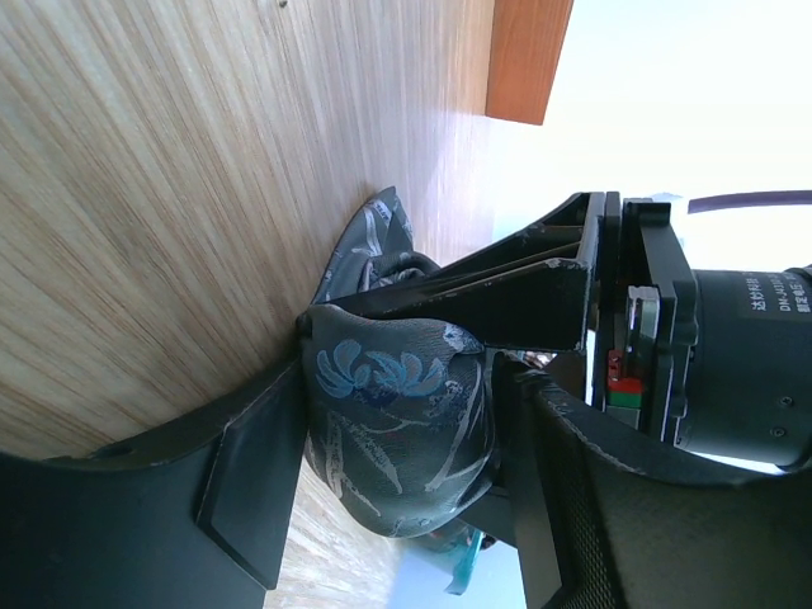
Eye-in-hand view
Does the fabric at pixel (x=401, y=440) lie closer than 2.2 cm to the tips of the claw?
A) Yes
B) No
B
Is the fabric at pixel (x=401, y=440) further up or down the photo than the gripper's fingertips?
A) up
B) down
B
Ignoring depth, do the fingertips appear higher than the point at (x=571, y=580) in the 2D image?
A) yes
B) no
A
